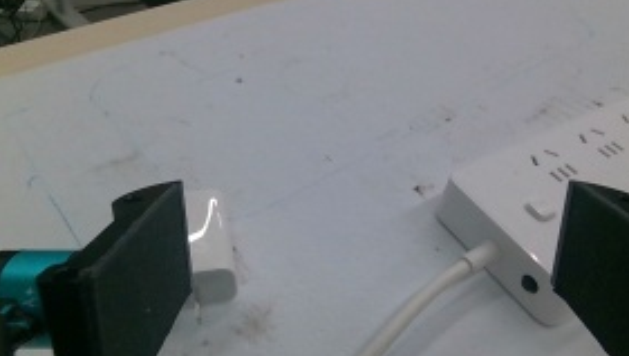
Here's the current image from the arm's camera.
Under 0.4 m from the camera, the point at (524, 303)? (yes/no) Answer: Yes
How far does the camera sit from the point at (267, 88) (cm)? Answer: Maybe 35.3 cm.
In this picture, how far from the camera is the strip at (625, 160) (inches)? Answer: The depth is 10.8 in.
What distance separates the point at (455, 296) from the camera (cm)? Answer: Its depth is about 23.2 cm.
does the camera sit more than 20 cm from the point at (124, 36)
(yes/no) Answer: Yes
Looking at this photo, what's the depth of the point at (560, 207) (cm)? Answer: Estimated at 24.0 cm.
